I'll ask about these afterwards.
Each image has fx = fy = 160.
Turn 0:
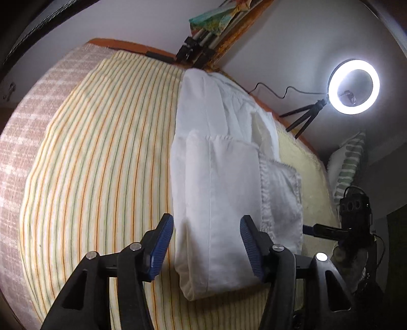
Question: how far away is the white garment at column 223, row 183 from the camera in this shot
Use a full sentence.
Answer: The camera is separated from the white garment at column 223, row 183 by 15.1 centimetres.

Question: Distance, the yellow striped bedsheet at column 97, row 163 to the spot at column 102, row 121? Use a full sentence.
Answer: The straight-line distance between the yellow striped bedsheet at column 97, row 163 and the spot at column 102, row 121 is 5.7 centimetres.

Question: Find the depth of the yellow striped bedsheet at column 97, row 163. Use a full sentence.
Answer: The camera sees the yellow striped bedsheet at column 97, row 163 at a depth of 13.4 centimetres.

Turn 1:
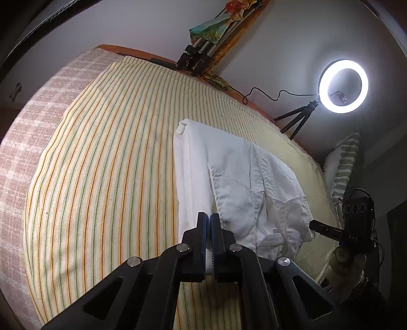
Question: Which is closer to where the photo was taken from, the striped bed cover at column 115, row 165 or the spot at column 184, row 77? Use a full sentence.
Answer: Weighing the striped bed cover at column 115, row 165 against the spot at column 184, row 77 for camera distance, the nearer is the striped bed cover at column 115, row 165.

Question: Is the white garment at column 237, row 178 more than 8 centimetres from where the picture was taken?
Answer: yep

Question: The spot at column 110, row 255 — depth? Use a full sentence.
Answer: The depth of the spot at column 110, row 255 is 10.7 centimetres.

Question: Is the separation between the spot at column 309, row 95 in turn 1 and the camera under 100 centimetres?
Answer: yep

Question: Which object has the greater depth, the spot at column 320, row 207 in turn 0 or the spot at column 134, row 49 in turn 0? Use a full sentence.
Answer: Between the spot at column 320, row 207 in turn 0 and the spot at column 134, row 49 in turn 0, the one lying at greater depth is the spot at column 320, row 207 in turn 0.

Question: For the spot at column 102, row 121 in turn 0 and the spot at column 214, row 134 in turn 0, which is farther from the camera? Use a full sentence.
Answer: Of the spot at column 102, row 121 in turn 0 and the spot at column 214, row 134 in turn 0, the one with the larger depth is the spot at column 214, row 134 in turn 0.

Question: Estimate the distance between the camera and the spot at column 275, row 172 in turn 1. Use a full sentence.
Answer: From where the picture was taken, the spot at column 275, row 172 in turn 1 is about 21.7 centimetres away.

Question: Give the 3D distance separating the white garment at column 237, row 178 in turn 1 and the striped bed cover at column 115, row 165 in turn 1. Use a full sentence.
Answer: The direct distance between the white garment at column 237, row 178 in turn 1 and the striped bed cover at column 115, row 165 in turn 1 works out to 13.7 centimetres.

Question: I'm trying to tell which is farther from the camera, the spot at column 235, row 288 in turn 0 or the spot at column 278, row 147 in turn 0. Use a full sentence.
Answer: Comparing the spot at column 278, row 147 in turn 0 and the spot at column 235, row 288 in turn 0, the more distant object is the spot at column 278, row 147 in turn 0.

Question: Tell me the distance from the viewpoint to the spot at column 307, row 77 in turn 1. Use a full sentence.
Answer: The distance between the lens and the spot at column 307, row 77 in turn 1 is 39.9 centimetres.

